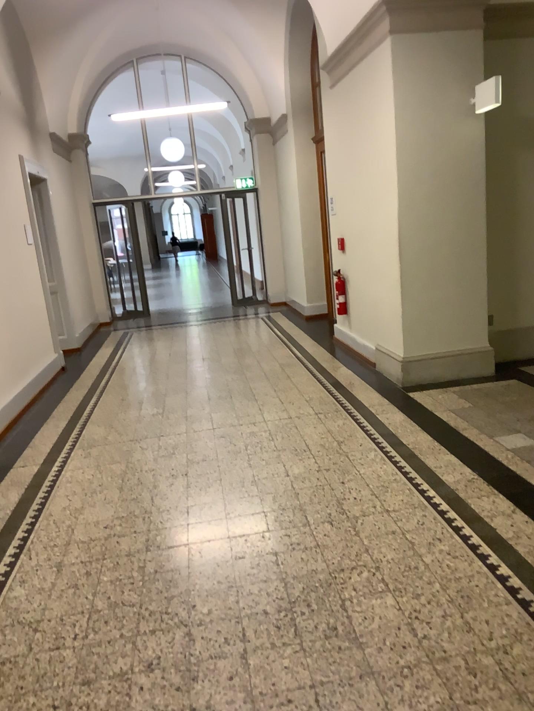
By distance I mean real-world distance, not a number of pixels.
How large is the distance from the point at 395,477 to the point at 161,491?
4.44 feet

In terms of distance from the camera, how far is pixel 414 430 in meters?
4.03

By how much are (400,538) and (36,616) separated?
1.60m

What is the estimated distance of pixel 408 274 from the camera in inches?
191

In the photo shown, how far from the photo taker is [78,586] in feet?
8.49

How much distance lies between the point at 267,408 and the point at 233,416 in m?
0.29

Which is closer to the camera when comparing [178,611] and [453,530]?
[178,611]

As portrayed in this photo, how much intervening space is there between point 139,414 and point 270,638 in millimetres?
3044

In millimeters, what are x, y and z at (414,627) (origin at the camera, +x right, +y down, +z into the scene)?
(531, 996, 2137)

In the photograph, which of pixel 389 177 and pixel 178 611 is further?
pixel 389 177

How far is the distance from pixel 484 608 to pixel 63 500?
2.37m

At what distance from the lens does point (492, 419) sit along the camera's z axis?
13.5ft

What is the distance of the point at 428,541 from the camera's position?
266 cm

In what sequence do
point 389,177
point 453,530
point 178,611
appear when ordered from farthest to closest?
point 389,177 → point 453,530 → point 178,611

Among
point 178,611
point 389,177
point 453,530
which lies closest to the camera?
point 178,611

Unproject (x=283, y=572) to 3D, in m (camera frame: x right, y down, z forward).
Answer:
(0.07, 0.95, 2.55)

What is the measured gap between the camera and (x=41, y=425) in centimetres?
488

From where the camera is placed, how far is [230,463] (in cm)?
376

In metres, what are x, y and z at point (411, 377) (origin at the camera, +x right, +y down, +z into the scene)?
(1.20, 0.20, 4.93)

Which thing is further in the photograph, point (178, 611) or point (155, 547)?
point (155, 547)

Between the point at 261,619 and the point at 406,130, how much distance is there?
3938 mm

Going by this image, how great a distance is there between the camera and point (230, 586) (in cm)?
248

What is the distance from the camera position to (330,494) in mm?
3221
